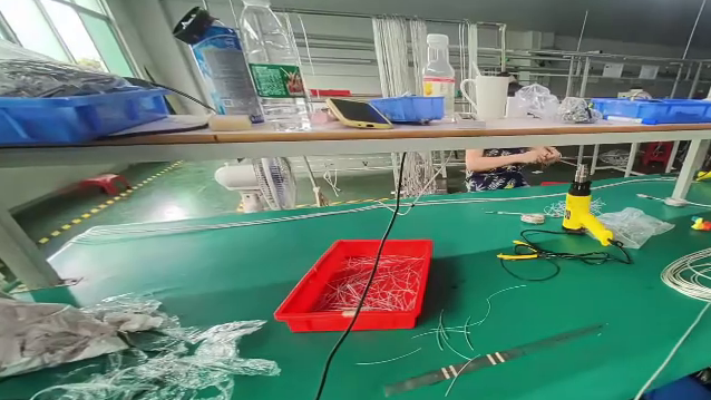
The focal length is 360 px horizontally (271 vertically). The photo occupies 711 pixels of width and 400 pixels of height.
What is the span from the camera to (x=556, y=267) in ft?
2.570

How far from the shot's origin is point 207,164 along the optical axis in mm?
5659

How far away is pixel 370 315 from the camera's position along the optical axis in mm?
659

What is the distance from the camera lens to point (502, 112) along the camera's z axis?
33.85 inches

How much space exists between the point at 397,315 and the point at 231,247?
32.29 inches

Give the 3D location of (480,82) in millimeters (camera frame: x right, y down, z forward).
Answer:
(278, -359, 824)

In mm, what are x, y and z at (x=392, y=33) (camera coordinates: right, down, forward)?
(242, -1284, 2336)

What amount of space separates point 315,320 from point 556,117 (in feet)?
2.410

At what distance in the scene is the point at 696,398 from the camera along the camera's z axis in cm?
74.0

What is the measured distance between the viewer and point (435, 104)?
70.1 cm

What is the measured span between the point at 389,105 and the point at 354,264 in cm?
49.9

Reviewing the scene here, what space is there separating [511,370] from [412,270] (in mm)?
413

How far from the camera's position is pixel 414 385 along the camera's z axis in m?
0.513

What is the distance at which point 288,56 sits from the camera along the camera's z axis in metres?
0.602

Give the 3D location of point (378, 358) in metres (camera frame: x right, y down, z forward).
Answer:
(0.031, 0.350, 0.594)

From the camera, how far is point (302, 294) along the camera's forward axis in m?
0.767

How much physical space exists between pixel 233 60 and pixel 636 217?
1.195 meters
